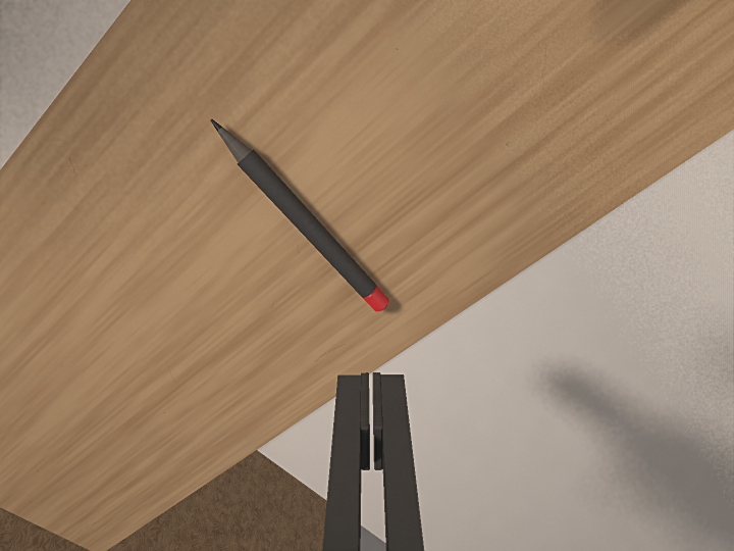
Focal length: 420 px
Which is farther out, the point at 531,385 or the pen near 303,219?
the point at 531,385
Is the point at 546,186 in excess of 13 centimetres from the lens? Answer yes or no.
yes
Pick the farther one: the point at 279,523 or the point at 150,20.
the point at 279,523
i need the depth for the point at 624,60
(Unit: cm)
around 19.0 centimetres
